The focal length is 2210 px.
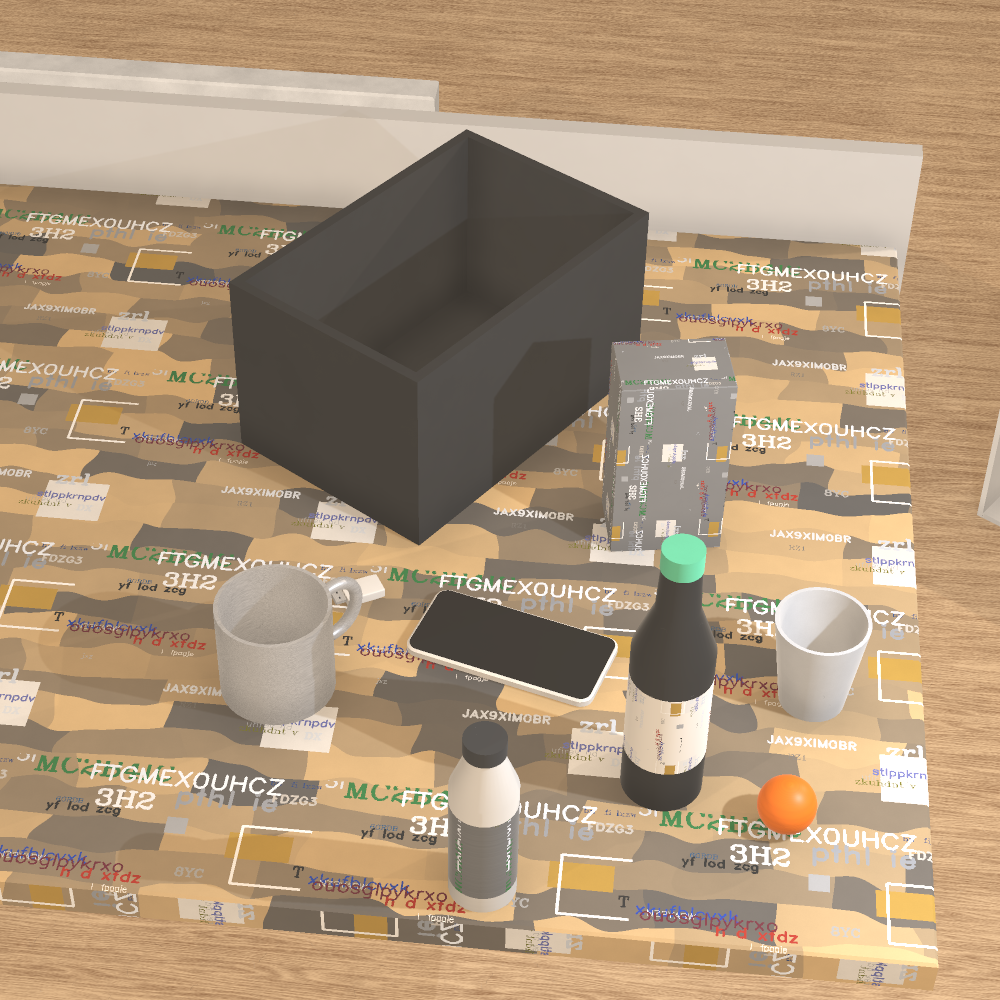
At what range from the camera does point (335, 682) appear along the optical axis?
168.2 centimetres

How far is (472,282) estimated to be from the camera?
2046mm

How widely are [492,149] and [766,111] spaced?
6.791ft

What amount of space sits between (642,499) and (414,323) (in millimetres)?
352

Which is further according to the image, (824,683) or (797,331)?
(797,331)

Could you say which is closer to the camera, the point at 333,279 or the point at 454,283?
the point at 333,279

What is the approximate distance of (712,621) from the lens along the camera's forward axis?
1741 millimetres

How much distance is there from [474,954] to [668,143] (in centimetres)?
99.5

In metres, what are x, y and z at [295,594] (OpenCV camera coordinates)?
(-0.155, 0.072, 1.676)

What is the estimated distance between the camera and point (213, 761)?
1.62 m

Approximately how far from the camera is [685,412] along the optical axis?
5.596ft

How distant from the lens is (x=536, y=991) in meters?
2.51

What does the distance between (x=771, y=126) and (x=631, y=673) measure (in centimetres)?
249.9

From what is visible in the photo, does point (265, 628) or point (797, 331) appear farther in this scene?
point (797, 331)

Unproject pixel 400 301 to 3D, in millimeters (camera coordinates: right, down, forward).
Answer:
(-89, -177, 1976)

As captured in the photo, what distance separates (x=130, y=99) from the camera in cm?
210.6

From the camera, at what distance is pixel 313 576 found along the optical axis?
65.05 inches
